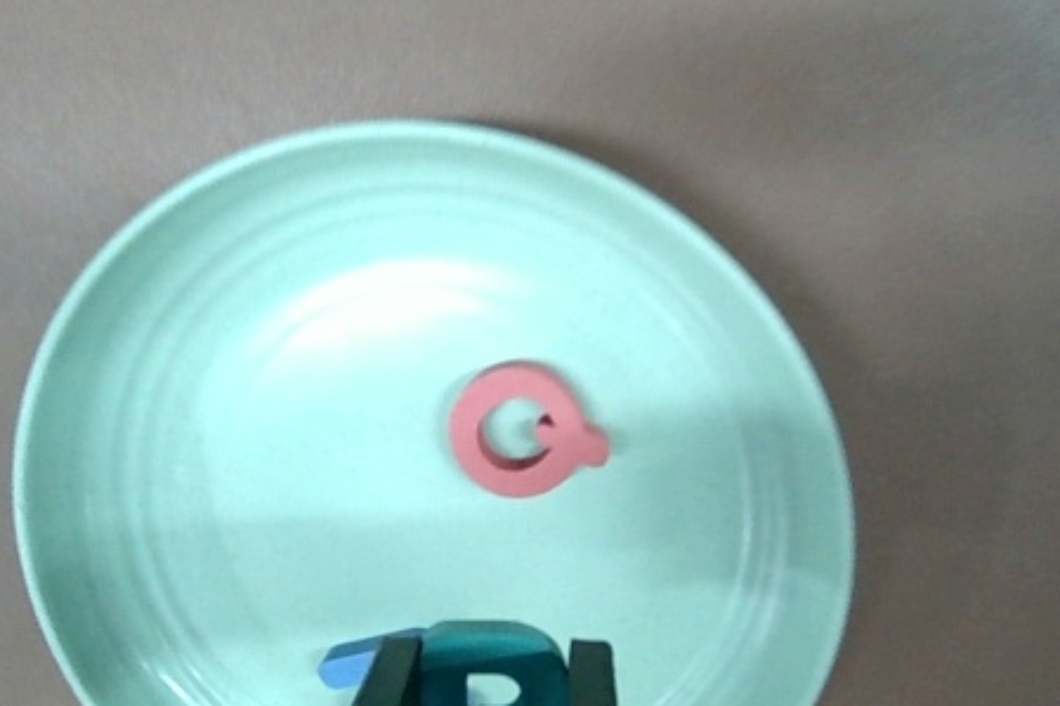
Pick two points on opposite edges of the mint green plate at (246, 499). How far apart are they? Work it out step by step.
Real span ≈ 19.3 cm
Opposite edges: (17, 454), (841, 458)
Span in pixels = sqrt((841 - 17)^2 + (458 - 454)^2) = 824 px
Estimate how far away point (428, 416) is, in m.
0.230
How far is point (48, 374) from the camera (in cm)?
21.3
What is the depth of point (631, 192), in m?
0.190
